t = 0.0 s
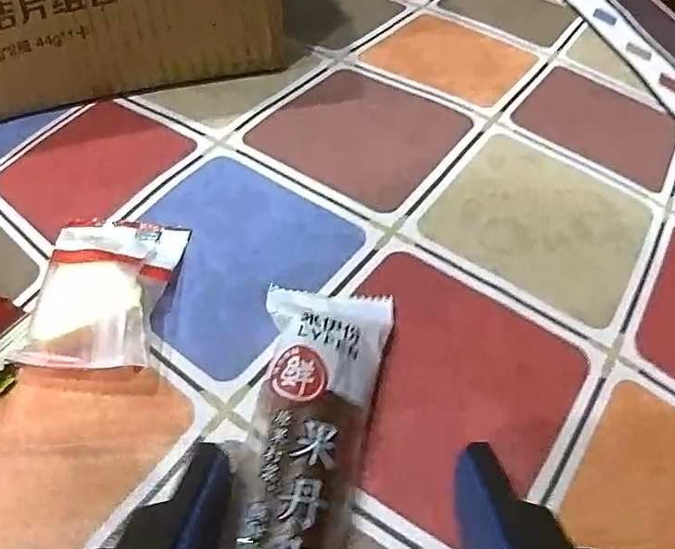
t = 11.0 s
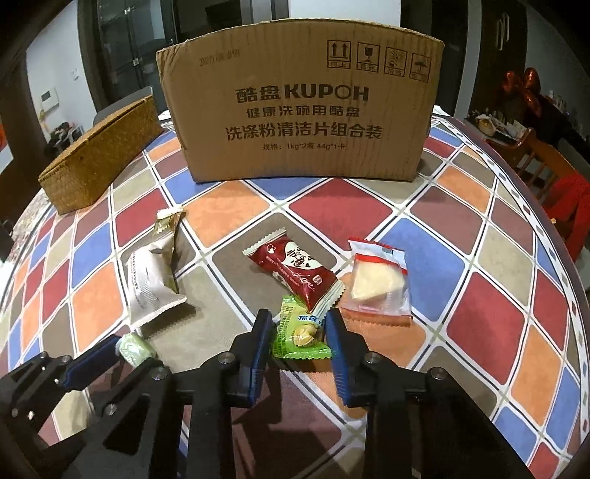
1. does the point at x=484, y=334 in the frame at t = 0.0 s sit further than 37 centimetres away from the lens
no
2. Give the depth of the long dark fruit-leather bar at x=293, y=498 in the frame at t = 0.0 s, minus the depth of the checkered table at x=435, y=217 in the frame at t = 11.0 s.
-6.9 centimetres
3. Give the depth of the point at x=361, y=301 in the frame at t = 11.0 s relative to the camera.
12.7 centimetres
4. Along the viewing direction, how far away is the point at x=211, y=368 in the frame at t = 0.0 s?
14.6 centimetres
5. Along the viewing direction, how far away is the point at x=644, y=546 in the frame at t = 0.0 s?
11.1 centimetres
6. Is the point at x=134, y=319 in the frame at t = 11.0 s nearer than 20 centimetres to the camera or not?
yes
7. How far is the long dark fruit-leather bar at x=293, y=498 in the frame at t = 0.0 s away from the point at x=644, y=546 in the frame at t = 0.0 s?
8.6 centimetres
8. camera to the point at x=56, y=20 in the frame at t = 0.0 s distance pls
19.2 centimetres
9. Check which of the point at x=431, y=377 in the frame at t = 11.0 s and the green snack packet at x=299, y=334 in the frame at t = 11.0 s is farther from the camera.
the green snack packet at x=299, y=334 in the frame at t = 11.0 s
